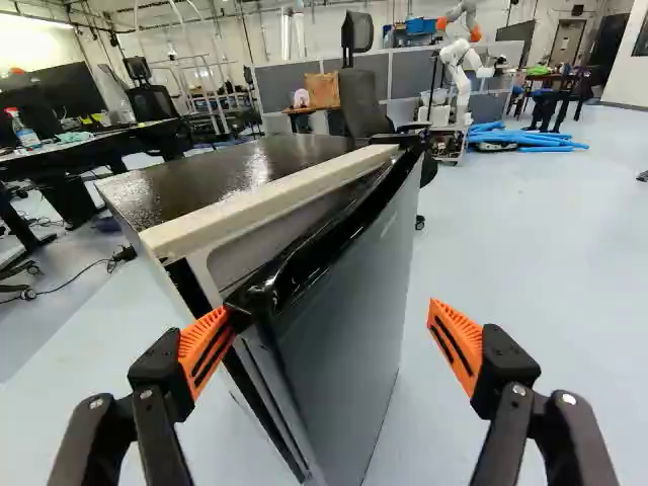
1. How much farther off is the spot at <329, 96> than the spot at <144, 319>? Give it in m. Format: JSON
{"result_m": 1.35}
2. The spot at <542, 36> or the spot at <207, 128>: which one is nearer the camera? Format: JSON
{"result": "spot at <207, 128>"}
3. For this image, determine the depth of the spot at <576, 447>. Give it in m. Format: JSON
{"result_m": 0.08}
